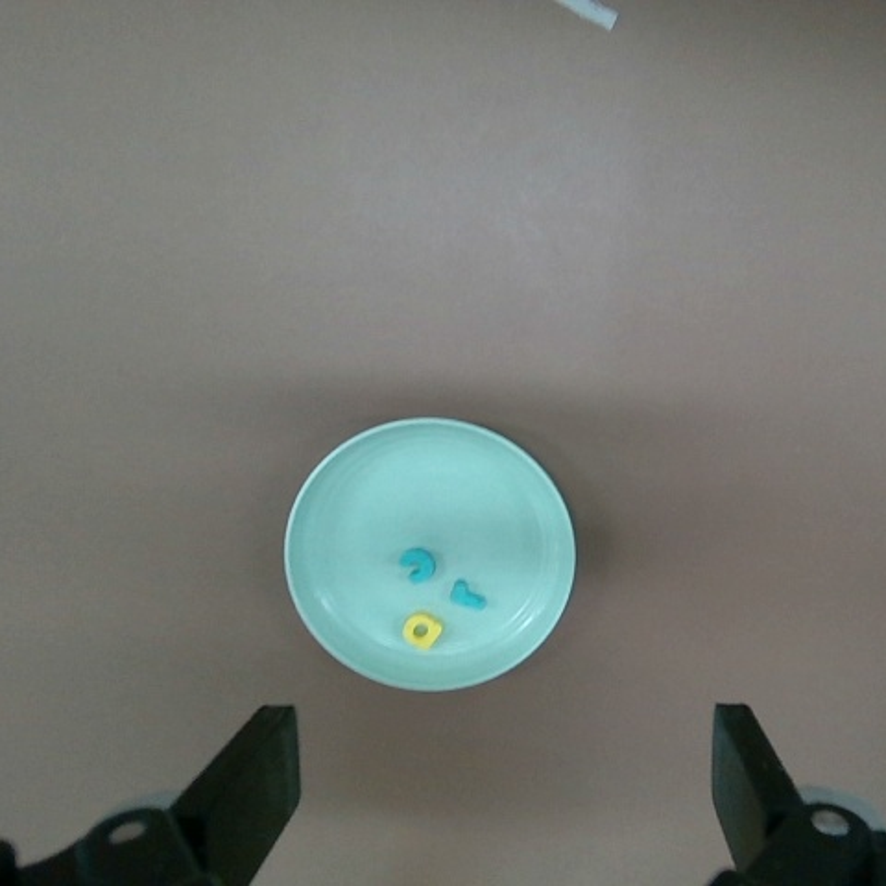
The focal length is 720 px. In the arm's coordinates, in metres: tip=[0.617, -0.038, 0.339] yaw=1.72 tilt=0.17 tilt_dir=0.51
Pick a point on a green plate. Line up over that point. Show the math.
Green plate: pixel (359, 517)
Going straight down, the gripper lands at: (505, 417)
Gap right in the picture ≈ -0.106 m
Gap up in the picture ≈ -0.068 m
Picture right, in the arm's axes = (cos(yaw), sin(yaw)) = (cos(1.72), sin(1.72)) = (-0.149, 0.989)
Picture up, in the arm's axes = (-sin(yaw), cos(yaw)) = (-0.989, -0.149)
Move = gap right × picture right + gap up × picture up = -0.106 × (-0.149, 0.989) + (-0.068) × (-0.989, -0.149) = (0.083, -0.095) m
New position = tip + move = (0.617, -0.038) + (0.083, -0.095) = (0.700, -0.133) m
Distance to move = √(0.083² + (-0.095)²) = 0.126 m
Lined up before the move (within 0.02 m)? 0.126 ≥ 0.02, so no
